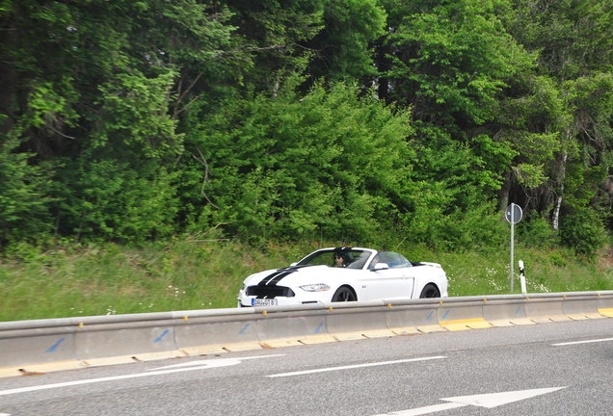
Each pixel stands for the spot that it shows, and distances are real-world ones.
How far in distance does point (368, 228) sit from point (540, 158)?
39.2 ft

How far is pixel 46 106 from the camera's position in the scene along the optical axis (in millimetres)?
13383

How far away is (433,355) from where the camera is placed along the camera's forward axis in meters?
8.88

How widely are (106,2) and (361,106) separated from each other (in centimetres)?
1221

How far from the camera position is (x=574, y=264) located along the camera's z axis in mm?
31422

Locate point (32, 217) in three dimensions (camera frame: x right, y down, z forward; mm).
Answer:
(-6069, 203, 13781)

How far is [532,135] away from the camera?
29094mm

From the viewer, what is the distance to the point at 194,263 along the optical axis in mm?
16156

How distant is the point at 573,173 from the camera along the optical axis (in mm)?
33562

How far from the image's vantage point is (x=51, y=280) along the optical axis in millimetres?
12133

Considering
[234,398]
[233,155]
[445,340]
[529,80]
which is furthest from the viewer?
[529,80]

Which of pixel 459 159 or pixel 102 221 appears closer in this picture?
pixel 102 221

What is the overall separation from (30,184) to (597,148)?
1210 inches

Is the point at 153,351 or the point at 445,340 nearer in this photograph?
the point at 153,351

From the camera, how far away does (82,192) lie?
1502cm

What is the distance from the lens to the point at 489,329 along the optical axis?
13039 mm

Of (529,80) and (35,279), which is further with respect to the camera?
(529,80)

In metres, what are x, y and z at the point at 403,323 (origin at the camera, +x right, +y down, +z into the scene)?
(1.88, 2.23, 12.06)

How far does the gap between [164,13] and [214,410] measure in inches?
501

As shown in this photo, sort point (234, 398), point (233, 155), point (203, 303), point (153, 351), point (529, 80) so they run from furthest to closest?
1. point (529, 80)
2. point (233, 155)
3. point (203, 303)
4. point (153, 351)
5. point (234, 398)

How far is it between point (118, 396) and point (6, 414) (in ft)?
3.38

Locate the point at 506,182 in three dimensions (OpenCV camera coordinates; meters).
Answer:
(10.13, -1.29, 31.55)

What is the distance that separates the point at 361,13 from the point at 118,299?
16429 mm
